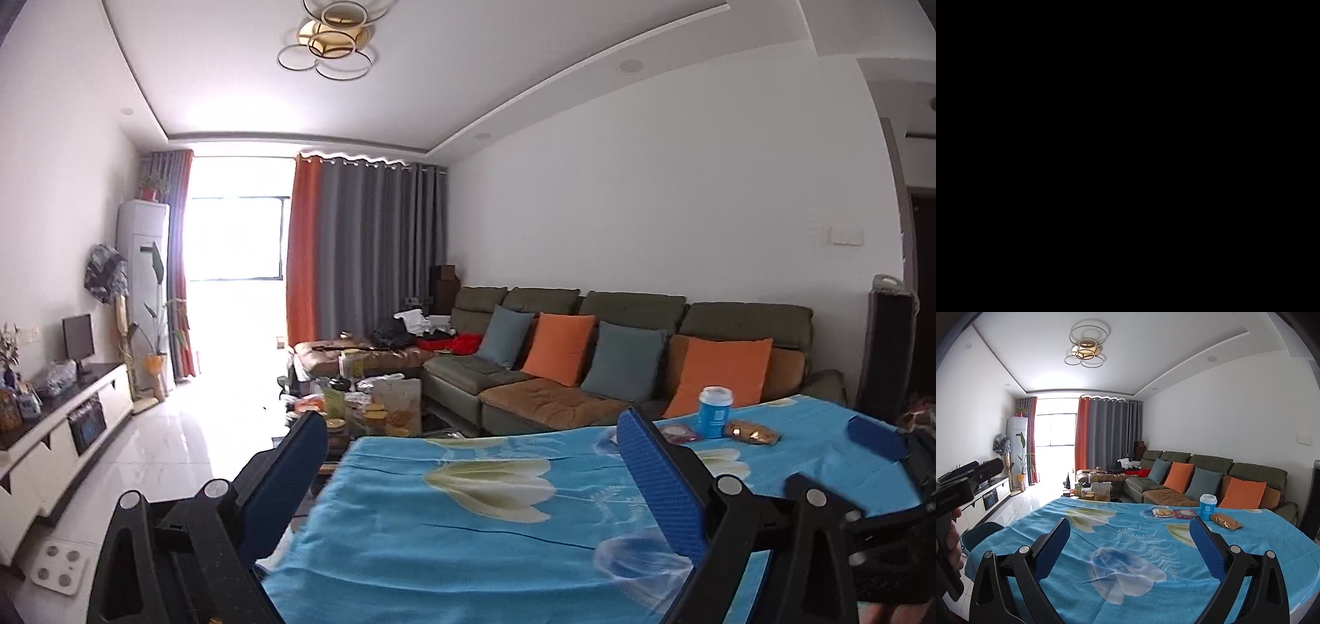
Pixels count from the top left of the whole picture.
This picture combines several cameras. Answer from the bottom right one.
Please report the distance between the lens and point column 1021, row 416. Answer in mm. About 2715 mm.
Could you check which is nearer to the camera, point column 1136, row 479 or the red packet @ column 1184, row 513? The red packet @ column 1184, row 513 is in front.
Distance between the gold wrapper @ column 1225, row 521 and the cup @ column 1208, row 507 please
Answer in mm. Around 76 mm.
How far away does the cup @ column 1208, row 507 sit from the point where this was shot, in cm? 40.9 cm.
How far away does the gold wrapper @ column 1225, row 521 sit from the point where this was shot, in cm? About 36.2 cm.
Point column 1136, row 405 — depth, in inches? 154.0 in.
